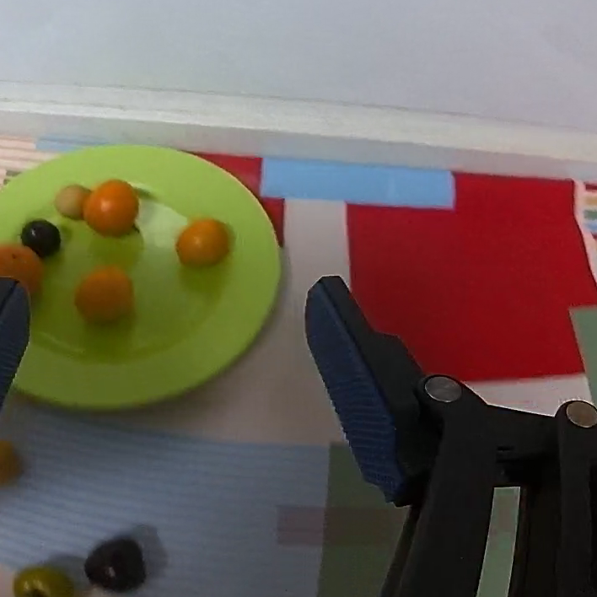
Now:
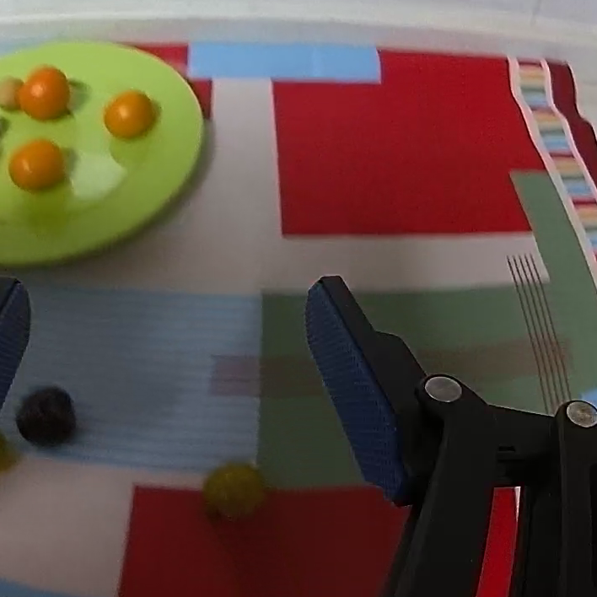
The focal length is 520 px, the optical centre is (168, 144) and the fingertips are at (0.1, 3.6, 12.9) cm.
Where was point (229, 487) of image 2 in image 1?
out of view
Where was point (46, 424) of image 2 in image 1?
[115, 572]
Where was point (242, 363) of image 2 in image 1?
[307, 513]
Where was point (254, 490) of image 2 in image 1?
out of view
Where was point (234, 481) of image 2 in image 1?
out of view
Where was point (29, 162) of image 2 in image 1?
[97, 292]
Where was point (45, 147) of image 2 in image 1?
[114, 278]
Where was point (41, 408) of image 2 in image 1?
[112, 557]
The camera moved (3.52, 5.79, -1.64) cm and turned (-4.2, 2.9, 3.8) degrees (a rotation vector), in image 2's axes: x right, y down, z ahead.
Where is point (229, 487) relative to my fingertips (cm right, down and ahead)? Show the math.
Match in image 1: out of view, so can't triangulate
Depth ≈ 17.7 cm
Right of the camera ≈ 2.5 cm
Down from the camera ≈ 13.9 cm
Offset = (right, down, depth) - fingertips = (2.5, 13.9, 17.7) - (0.1, 3.6, 12.9) = (2.4, 10.3, 4.8) cm
Is that point where the fingertips would close? no
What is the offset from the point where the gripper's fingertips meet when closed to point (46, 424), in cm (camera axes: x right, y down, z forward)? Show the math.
Match in image 1: (115, 572)
Lens distortion: too large to triangulate
Depth ≈ 20.1 cm
Right of the camera ≈ -5.4 cm
Down from the camera ≈ 12.3 cm
Offset = (right, down, depth) - fingertips = (-5.4, 12.3, 20.1) - (0.1, 3.6, 12.9) = (-5.5, 8.7, 7.2) cm
Is that point where the fingertips would close? no
